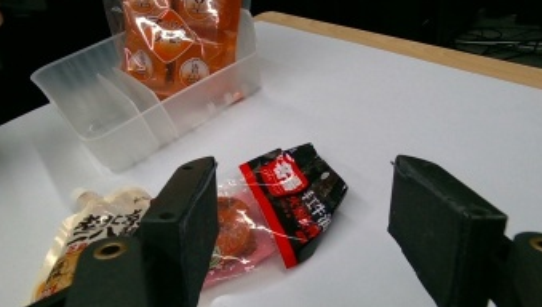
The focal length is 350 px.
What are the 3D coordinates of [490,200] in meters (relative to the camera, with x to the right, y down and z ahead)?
(0.161, 0.035, 0.252)

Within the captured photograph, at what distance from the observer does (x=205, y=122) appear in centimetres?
41.1

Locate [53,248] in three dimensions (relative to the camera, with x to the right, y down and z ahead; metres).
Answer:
(-0.180, 0.079, 0.287)

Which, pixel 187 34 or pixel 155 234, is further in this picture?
pixel 187 34

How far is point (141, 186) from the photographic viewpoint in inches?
13.69

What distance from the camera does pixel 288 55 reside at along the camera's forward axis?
1.666 feet

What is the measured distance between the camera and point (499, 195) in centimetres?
25.3

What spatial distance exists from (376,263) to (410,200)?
16.3cm

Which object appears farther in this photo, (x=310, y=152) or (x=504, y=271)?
(x=310, y=152)

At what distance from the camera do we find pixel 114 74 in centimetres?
44.8

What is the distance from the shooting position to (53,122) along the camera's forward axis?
0.494 meters

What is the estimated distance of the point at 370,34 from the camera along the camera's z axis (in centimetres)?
53.6

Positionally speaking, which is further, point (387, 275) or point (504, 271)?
point (387, 275)

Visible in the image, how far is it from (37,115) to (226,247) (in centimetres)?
43.7

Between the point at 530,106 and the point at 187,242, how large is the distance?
366 millimetres

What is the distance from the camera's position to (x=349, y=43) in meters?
0.496

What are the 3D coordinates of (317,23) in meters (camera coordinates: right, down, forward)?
(0.082, -0.231, 0.616)

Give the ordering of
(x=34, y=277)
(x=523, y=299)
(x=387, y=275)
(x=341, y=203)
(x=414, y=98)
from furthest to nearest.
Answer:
(x=414, y=98), (x=34, y=277), (x=341, y=203), (x=387, y=275), (x=523, y=299)

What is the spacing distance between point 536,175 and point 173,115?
13.13 inches

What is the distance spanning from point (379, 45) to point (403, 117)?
19.2 cm

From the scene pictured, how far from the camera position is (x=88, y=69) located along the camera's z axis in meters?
0.429

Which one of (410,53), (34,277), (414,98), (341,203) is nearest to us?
(341,203)

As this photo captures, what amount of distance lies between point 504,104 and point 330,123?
6.56 inches
